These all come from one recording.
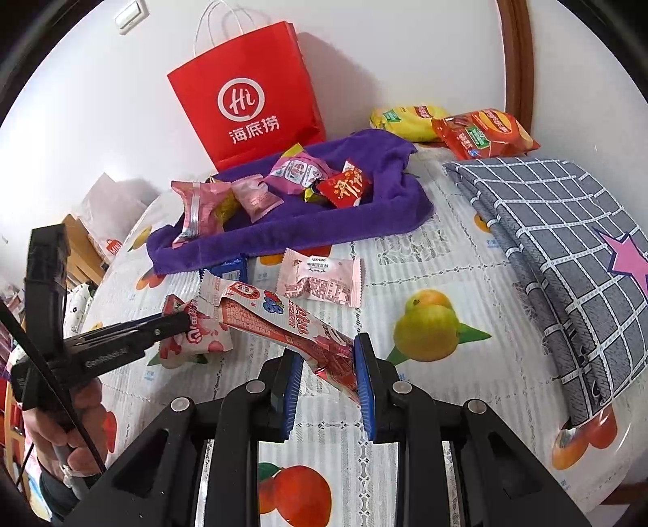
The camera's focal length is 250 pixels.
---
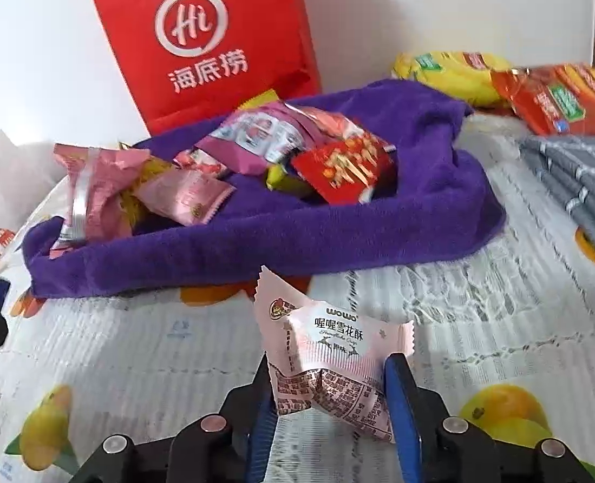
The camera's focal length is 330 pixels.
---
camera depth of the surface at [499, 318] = 133 millimetres
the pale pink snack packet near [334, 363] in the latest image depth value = 101 millimetres
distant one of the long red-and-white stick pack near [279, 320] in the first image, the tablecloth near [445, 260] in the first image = the tablecloth
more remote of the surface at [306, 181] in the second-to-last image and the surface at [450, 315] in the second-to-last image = the surface at [306, 181] in the second-to-last image
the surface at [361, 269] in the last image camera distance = 175 millimetres
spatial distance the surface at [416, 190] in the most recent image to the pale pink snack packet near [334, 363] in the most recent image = 113 millimetres
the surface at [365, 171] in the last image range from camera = 204 millimetres
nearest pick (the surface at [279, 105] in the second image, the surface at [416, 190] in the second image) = the surface at [416, 190] in the second image
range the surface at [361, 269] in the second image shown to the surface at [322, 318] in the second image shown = 69 millimetres
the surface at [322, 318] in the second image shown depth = 113 millimetres
